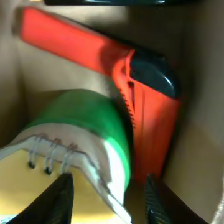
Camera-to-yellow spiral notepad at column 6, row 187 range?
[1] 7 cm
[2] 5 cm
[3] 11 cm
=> 3
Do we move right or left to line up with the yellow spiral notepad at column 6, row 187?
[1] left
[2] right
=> 1
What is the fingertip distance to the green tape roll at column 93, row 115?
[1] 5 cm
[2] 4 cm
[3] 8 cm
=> 1
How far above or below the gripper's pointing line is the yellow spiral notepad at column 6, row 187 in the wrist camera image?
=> 1 cm down
